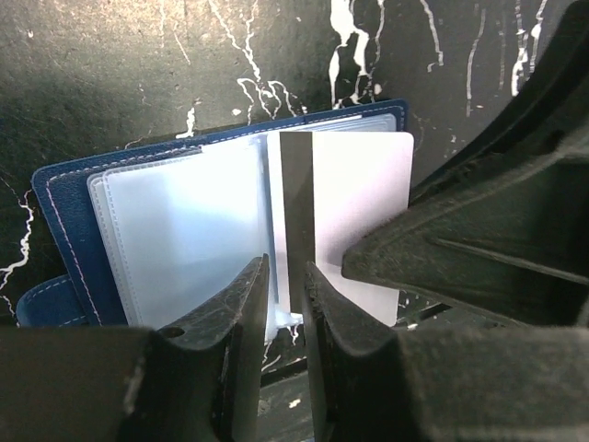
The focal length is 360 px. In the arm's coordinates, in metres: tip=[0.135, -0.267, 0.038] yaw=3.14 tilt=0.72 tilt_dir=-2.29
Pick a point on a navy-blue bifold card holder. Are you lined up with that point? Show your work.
Navy-blue bifold card holder: pixel (83, 296)
Going straight down, the gripper lands at: (274, 261)
Offset right in the image ≈ -0.074 m
Offset up in the image ≈ -0.002 m
Image right, in the arm's axes = (cos(yaw), sin(yaw)) = (cos(3.14), sin(3.14)) = (-1.000, 0.002)
Image up, in the arm's axes = (-sin(yaw), cos(yaw)) = (-0.002, -1.000)
Move = offset right · image right + offset up · image up = -0.074 · (-1.000, 0.002) + (-0.002) · (-0.002, -1.000) = (0.074, 0.002) m
Goal = tip + move = (0.135, -0.267) + (0.074, 0.002) = (0.209, -0.265) m
Length of the move = √(0.074² + 0.002²) = 0.074 m
Lined up (within 0.02 m)? 0.074 ≥ 0.02, so no
